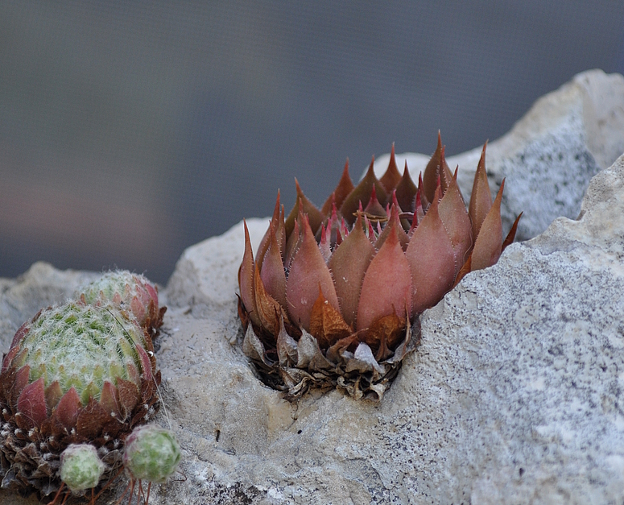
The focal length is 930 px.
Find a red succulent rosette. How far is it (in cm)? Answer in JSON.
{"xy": [361, 275], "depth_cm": 17.9}
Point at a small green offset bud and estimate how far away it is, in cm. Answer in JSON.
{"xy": [151, 453], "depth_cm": 16.0}
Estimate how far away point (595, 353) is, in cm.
16.5
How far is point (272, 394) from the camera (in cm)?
19.0
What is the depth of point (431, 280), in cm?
18.3
